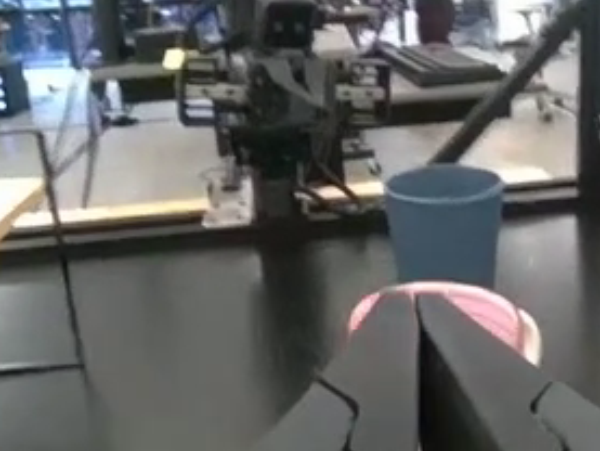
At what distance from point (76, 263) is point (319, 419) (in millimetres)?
727

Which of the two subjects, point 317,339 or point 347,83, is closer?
point 317,339

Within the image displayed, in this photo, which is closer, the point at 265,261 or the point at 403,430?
the point at 403,430

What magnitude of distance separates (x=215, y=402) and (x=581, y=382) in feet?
0.817

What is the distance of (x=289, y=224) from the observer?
2.584ft

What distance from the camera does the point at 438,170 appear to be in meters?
0.533

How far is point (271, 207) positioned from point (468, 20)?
4171 mm

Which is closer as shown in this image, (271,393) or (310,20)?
(271,393)

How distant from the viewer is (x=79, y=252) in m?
0.786

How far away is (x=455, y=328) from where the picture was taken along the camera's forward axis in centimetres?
9.0

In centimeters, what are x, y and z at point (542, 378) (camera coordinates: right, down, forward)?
(2.6, 1.7, 7.5)

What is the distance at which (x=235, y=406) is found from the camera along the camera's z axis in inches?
18.86

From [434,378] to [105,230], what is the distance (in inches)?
30.24

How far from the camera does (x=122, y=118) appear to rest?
1.304 m

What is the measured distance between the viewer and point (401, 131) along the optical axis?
4.123 ft

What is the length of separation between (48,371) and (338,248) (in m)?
0.308

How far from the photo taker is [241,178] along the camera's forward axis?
0.880 m

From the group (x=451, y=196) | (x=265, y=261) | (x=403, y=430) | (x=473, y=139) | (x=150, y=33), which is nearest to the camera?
(x=403, y=430)

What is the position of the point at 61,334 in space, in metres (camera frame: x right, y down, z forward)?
(-0.198, 0.091, 0.604)

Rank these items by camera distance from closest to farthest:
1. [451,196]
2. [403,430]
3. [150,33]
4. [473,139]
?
[403,430] → [451,196] → [473,139] → [150,33]

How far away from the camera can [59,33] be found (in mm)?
5101

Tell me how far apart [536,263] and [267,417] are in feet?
1.047

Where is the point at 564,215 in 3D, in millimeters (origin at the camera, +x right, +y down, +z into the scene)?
(294, -11, 760)
